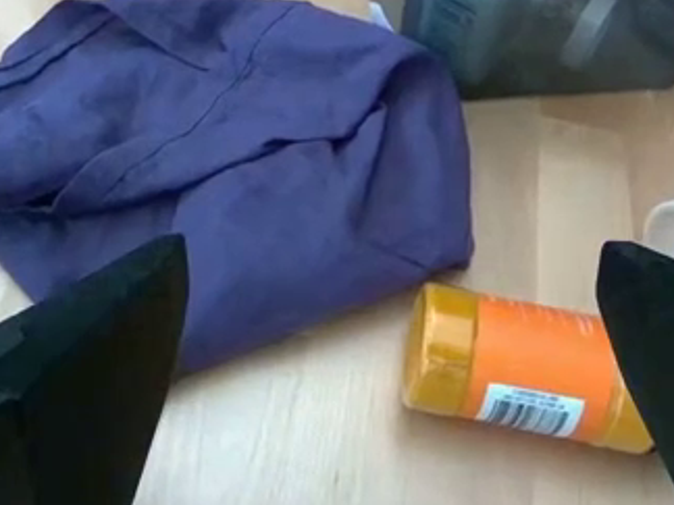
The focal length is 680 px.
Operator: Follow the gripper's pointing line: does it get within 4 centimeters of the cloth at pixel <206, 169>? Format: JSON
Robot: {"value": false}
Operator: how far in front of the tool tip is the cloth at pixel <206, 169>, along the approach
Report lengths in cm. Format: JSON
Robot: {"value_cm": 19.1}
